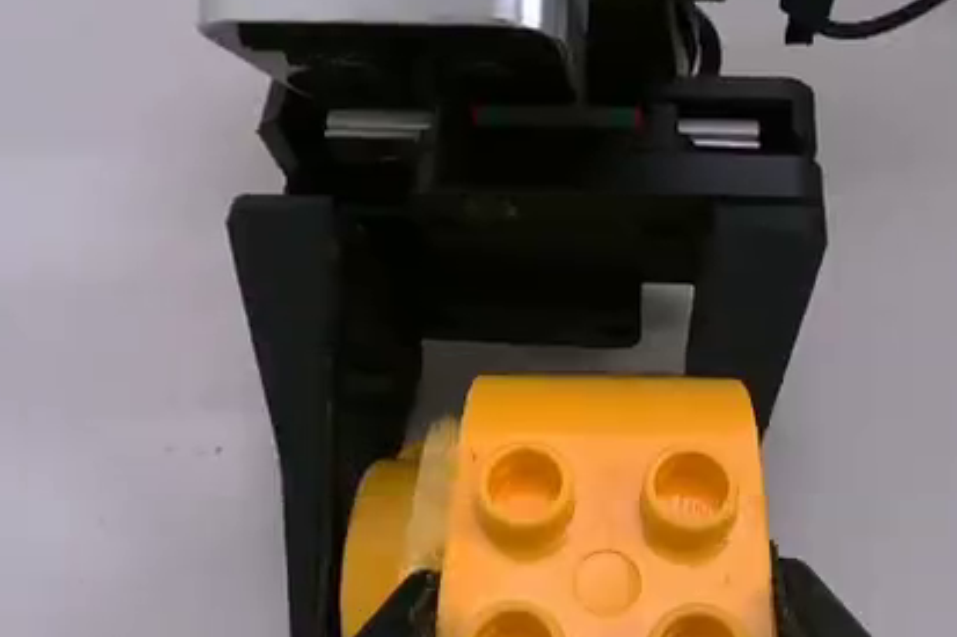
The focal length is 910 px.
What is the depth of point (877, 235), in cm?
25.6
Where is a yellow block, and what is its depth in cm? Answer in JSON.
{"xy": [608, 522], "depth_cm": 8.7}
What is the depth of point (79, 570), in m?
0.177
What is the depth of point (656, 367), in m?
0.219
